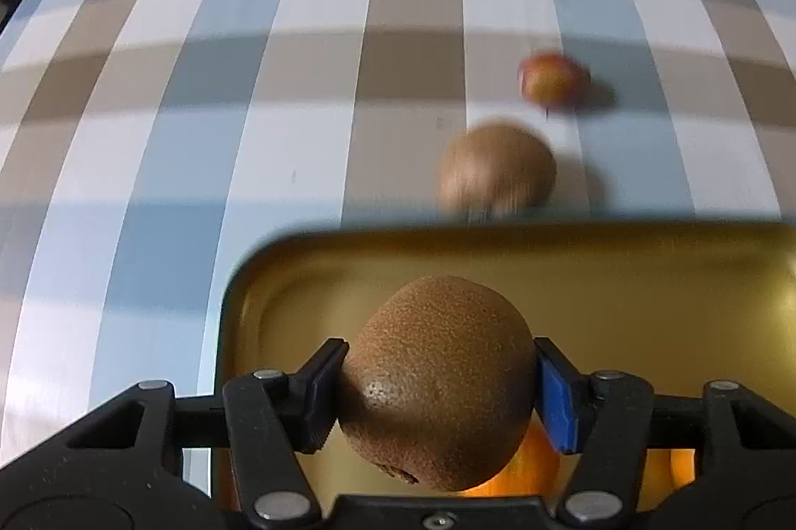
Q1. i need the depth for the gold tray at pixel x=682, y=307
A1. In camera coordinates, the gold tray at pixel x=682, y=307 has a depth of 250 mm.

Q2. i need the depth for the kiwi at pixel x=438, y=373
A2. In camera coordinates, the kiwi at pixel x=438, y=373 has a depth of 116 mm.

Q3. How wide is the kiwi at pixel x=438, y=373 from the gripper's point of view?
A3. Edge to edge, the kiwi at pixel x=438, y=373 spans 47 mm.

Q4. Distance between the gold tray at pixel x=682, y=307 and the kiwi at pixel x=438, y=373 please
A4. The kiwi at pixel x=438, y=373 lies at a distance from the gold tray at pixel x=682, y=307 of about 183 mm.

